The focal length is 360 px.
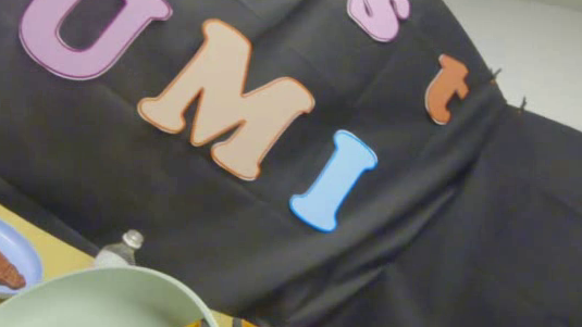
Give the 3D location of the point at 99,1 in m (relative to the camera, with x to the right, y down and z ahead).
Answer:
(-0.409, -0.433, 0.643)

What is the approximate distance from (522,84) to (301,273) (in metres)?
1.661

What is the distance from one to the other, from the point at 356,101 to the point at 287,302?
2.323ft

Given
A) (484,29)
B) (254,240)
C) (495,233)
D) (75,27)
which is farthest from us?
(484,29)

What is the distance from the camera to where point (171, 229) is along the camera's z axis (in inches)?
32.09

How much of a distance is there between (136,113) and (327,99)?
1.649ft

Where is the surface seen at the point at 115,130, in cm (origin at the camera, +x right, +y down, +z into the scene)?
(-38.2, -8.8, 71.6)

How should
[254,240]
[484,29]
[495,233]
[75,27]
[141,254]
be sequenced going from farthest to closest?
[484,29]
[495,233]
[254,240]
[141,254]
[75,27]

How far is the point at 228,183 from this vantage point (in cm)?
86.4

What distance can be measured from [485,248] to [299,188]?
2.269 feet

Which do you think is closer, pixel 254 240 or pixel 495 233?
pixel 254 240

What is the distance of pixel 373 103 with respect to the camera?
105.2 centimetres

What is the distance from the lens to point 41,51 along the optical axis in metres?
0.605

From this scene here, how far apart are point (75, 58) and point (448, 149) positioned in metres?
1.212

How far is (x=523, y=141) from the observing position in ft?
4.067

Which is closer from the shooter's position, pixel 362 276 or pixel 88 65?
pixel 88 65

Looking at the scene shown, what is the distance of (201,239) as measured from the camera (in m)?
0.853

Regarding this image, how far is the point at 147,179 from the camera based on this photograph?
768mm

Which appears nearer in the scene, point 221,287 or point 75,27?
point 75,27

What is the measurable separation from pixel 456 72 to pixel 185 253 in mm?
1192

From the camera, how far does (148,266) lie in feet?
2.616

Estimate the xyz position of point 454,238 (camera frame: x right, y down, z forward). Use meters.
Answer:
(0.581, 0.285, 1.131)

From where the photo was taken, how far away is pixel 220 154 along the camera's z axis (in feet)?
2.742
